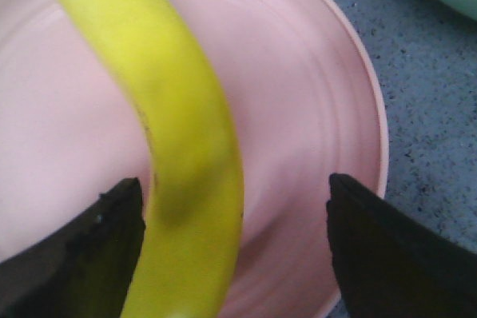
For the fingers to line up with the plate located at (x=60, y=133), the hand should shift 78 millimeters to the left.
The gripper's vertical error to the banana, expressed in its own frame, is 46 millimeters up.
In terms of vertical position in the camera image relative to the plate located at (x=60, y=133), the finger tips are further down.
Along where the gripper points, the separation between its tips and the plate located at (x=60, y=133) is 70 millimeters.
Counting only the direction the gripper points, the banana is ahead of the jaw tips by 60 millimeters.
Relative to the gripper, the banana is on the left.
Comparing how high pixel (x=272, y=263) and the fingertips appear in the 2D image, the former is lower.
